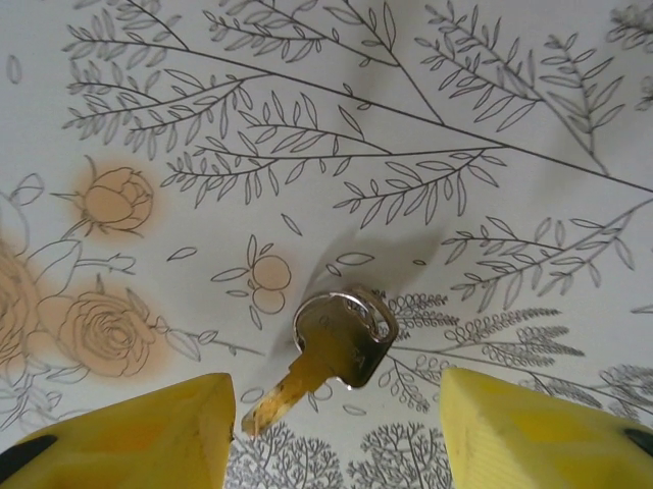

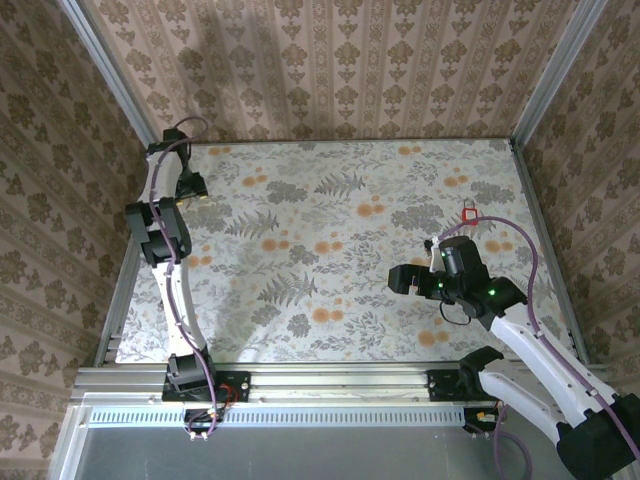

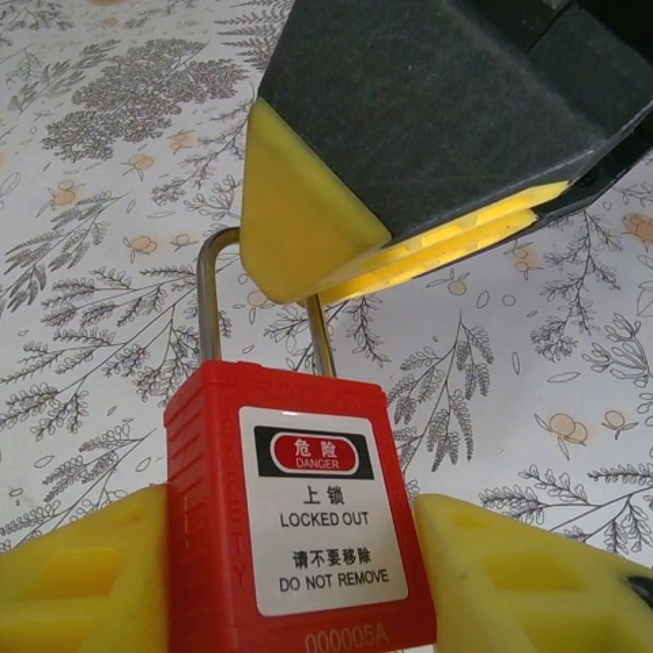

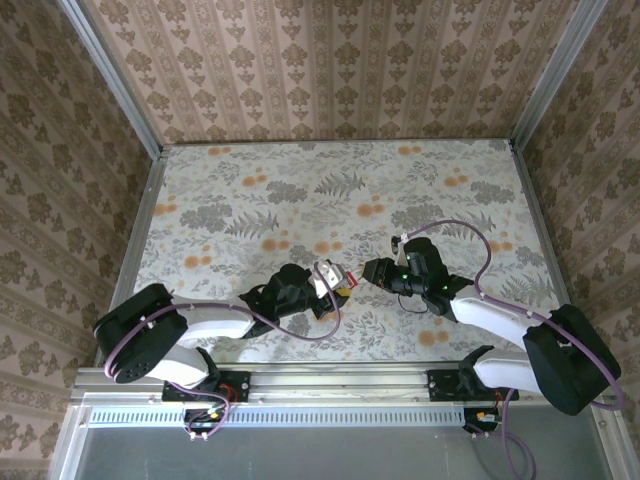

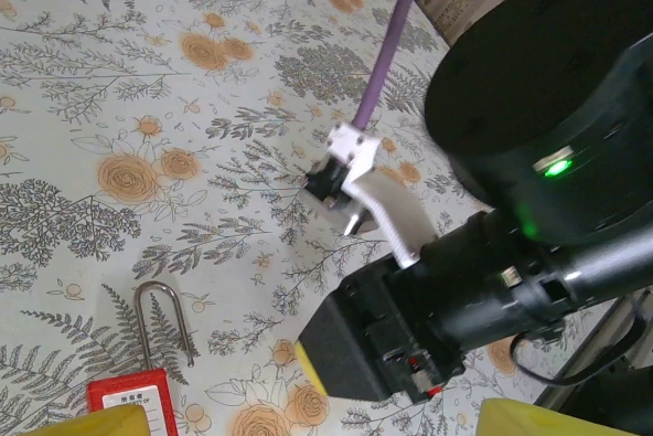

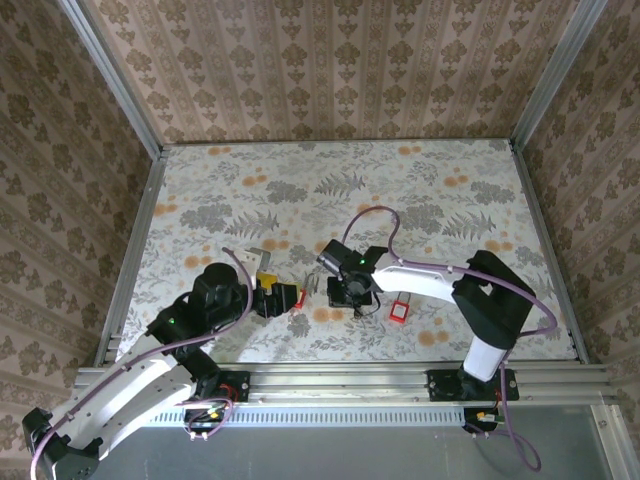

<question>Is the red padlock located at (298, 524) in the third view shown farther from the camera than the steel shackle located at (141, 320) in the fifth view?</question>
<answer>No</answer>
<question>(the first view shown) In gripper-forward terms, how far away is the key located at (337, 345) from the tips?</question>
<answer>0.011 metres</answer>
